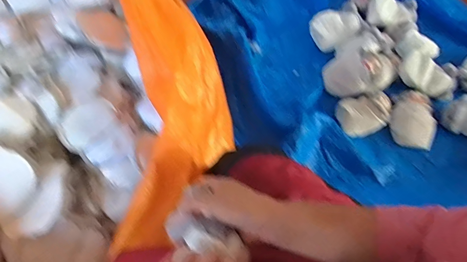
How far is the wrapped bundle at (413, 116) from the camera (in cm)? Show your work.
Opposite edges: (411, 90), (411, 148)
Actual size ≈ 18.2 cm
Apparent size = 148 − 90 = 58 px
Focal length ≈ 330 px
Distance from the camera = focal length × actual size ÷ apparent size = 330 × 18.2 ÷ 58 = 103.6 cm
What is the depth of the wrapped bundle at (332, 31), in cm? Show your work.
Opposite edges: (315, 44), (355, 14)
Actual size ≈ 17.6 cm
Apparent size = √((355 − 315)² + (44 − 14)²) = 50 px
Distance from the camera = focal length × actual size ÷ apparent size = 330 × 17.6 ÷ 50 = 116.2 cm
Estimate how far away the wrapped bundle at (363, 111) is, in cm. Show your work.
Opposite edges: (334, 113), (390, 113)
Actual size ≈ 17.1 cm
Apparent size = 390 − 334 = 56 px
Distance from the camera = focal length × actual size ÷ apparent size = 330 × 17.1 ÷ 56 = 100.8 cm
